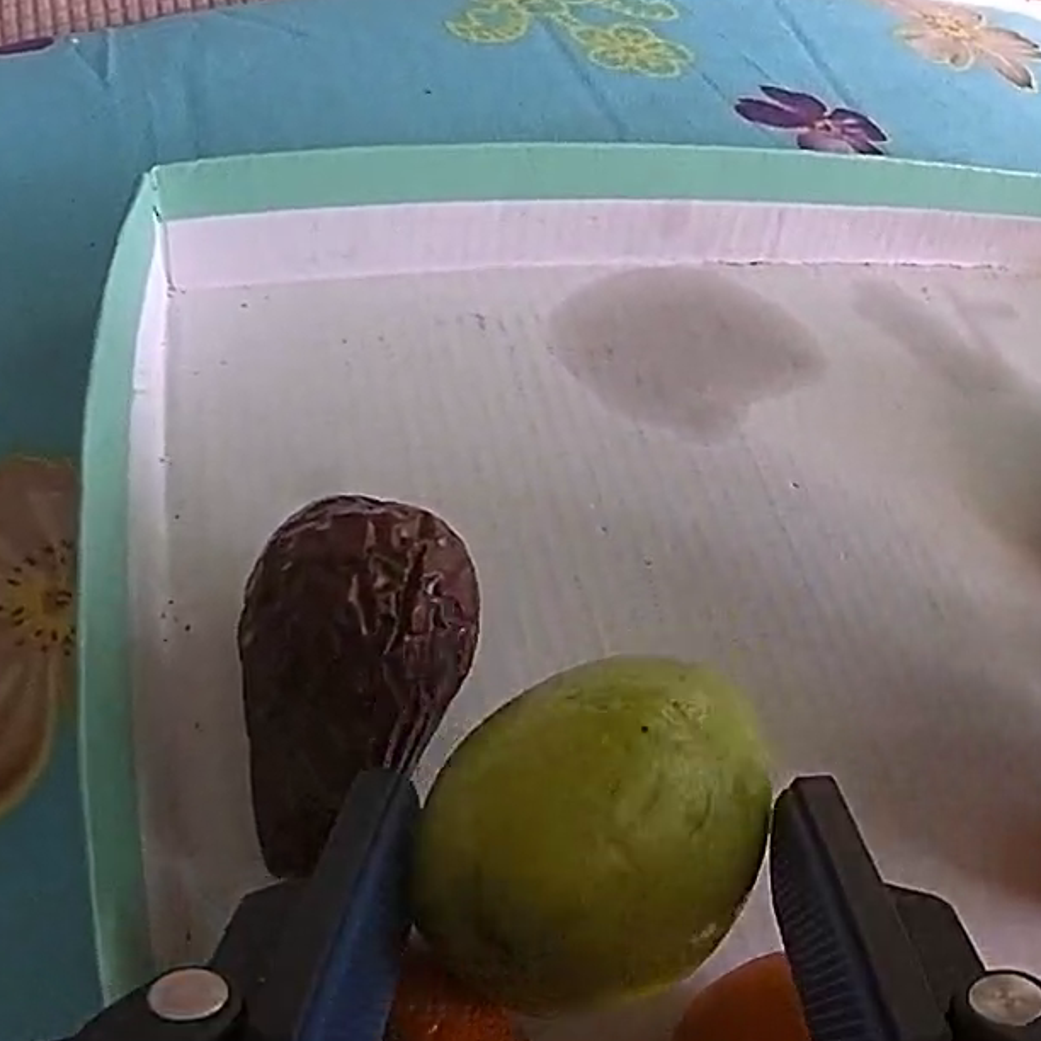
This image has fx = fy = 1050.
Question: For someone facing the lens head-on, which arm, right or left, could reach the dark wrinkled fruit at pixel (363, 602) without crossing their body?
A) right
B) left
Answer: A

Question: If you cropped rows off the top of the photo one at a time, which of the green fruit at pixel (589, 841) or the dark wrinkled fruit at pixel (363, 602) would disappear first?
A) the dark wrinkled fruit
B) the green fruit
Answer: A

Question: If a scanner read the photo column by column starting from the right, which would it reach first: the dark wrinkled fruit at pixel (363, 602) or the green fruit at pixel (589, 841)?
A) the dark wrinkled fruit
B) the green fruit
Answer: B

